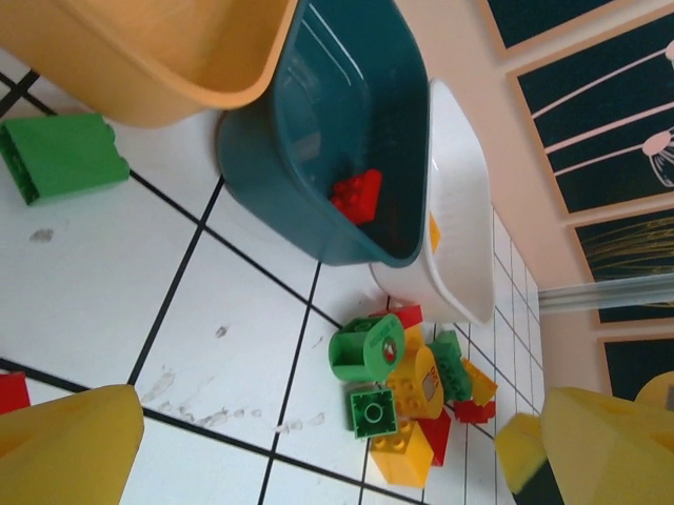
- After rotating this photo by 360 degrees, is the green lego brick @ (57, 155) to the right or left of the small red lego @ (356, 194)?
[A] right
[B] left
- [B] left
- If someone crossed the green lego brick @ (57, 155) over to the gripper's opposite side, would it move right or left as seen by the camera?
[A] left
[B] right
- [B] right
- Someone ordered these by distance from the lens, farthest first: the small red lego @ (356, 194), then the green lego brick @ (57, 155). Is that wrong or correct?
[A] wrong
[B] correct
- [B] correct
